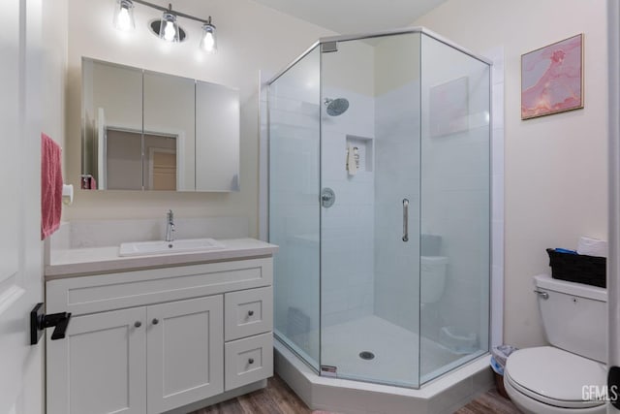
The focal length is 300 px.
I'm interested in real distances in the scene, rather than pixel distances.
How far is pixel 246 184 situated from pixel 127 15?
1254 millimetres

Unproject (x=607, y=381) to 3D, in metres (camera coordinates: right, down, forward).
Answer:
(0.45, 0.26, 0.45)

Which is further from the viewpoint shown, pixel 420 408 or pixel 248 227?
pixel 248 227

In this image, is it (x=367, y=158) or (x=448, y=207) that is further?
(x=367, y=158)

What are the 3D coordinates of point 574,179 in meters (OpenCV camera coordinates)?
(1.45, -0.15, 1.65)

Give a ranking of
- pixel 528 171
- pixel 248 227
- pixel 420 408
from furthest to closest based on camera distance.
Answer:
pixel 248 227 → pixel 528 171 → pixel 420 408

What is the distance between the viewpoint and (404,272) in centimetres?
232

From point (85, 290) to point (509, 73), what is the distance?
2665mm

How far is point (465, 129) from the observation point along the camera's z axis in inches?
81.0

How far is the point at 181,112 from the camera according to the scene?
201 cm

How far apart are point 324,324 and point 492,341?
1.13 meters

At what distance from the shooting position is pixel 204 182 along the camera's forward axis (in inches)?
82.0

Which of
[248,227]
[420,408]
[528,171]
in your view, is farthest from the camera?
[248,227]

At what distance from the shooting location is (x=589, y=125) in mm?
1592

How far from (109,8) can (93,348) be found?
1932mm

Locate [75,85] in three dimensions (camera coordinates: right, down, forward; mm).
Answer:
(-1364, -703, 1753)

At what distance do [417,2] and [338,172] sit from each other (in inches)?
56.3

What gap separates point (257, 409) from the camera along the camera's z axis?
5.56ft

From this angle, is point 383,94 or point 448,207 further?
point 383,94

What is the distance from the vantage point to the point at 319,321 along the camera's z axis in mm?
2023

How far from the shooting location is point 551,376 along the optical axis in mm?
1322

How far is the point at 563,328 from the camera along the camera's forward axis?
1565mm

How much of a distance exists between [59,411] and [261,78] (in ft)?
7.38
